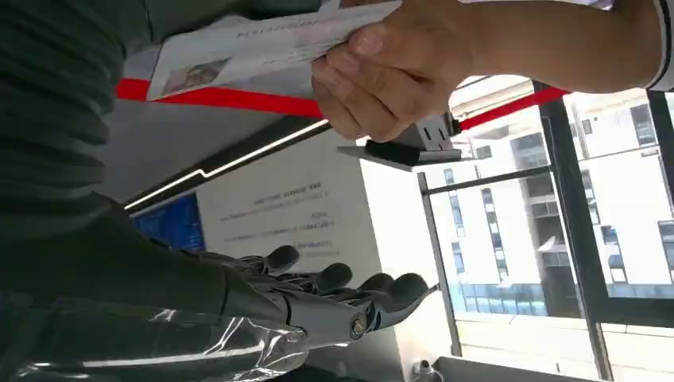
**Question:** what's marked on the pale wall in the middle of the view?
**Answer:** lines of faint, blurry text

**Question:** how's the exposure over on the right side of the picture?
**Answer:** very bright, partly washed out

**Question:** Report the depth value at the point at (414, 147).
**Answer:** The point at (414, 147) sits about 1.1 meters away.

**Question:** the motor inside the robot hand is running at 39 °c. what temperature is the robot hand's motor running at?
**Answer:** 39 °c

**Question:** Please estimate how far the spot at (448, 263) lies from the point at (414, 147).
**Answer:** Roughly 3.0 meters in a straight line.

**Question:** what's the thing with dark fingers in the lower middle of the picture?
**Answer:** it's a robotic hand.

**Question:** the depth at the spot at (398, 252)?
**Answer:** Looks like 3.3 meters.

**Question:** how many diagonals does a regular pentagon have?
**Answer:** five

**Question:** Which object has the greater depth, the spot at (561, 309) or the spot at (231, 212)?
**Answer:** That's the spot at (231, 212).

